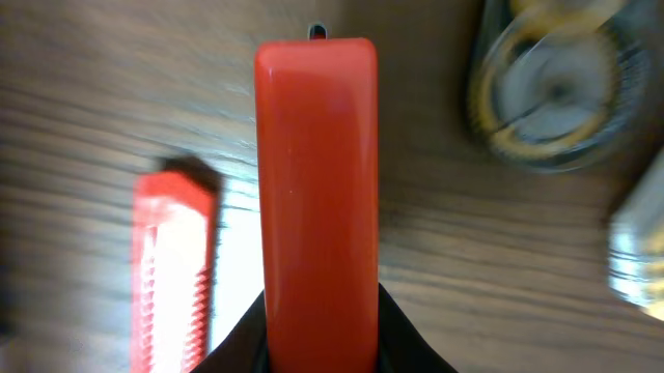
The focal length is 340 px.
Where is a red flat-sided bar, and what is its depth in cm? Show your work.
Pixel: (316, 97)
Edge pixels: (261, 206), (377, 205)
Apparent size = √((377 − 261)² + (206 − 205)²) = 116 px
Actual size ≈ 2.2 cm
Distance = focal length × actual size ÷ apparent size = 340 × 2.2 ÷ 116 = 6.4 cm
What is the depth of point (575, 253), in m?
0.121
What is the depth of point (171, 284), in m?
0.117
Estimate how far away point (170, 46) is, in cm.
10.3
